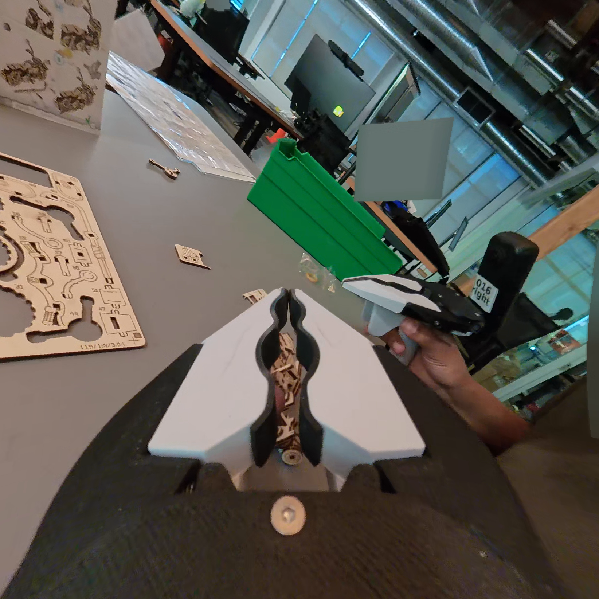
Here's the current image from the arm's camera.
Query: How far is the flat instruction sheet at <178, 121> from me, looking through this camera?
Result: Depth: 0.524m.
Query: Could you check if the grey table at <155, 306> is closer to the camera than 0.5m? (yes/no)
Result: Yes
